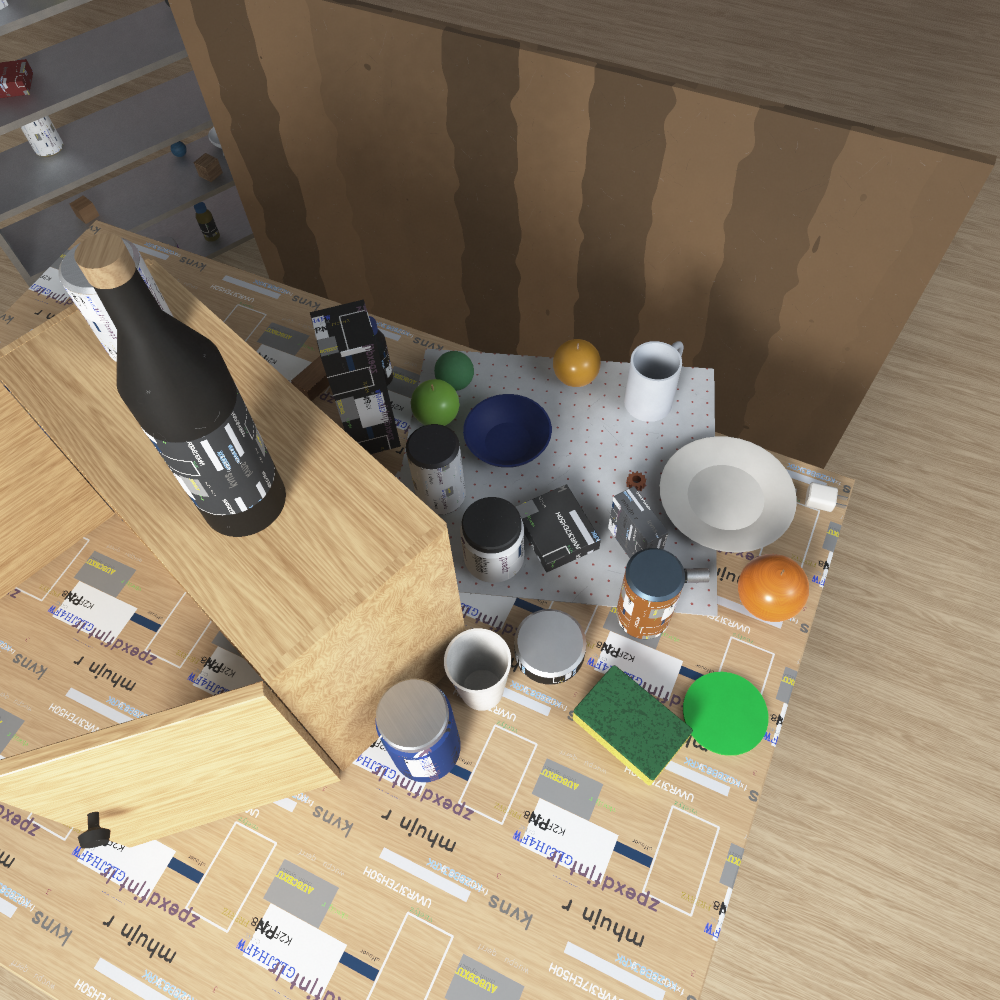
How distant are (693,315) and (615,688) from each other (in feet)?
2.56

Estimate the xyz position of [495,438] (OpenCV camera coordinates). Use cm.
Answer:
(-0.6, -8.5, 117.4)

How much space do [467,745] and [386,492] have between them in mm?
356

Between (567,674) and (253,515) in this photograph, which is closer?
(253,515)

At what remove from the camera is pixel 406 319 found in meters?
1.87

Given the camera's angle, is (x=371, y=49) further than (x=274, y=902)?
Yes

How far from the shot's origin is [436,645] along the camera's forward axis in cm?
92.3

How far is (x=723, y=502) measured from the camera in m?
1.11

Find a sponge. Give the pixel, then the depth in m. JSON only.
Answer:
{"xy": [632, 724], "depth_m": 0.942}

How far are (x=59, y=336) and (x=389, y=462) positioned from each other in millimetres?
436

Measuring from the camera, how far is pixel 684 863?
899mm

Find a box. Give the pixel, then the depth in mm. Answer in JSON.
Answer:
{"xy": [356, 375], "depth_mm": 1028}

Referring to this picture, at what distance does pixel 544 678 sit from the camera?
979mm

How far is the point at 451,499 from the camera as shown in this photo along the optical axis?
42.92 inches

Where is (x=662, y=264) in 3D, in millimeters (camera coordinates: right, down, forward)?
(274, -397, 1423)

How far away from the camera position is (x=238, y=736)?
73.6 centimetres

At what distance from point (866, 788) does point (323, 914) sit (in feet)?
3.58

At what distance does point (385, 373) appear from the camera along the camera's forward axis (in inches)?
47.68

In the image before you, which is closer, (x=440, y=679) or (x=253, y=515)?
(x=253, y=515)
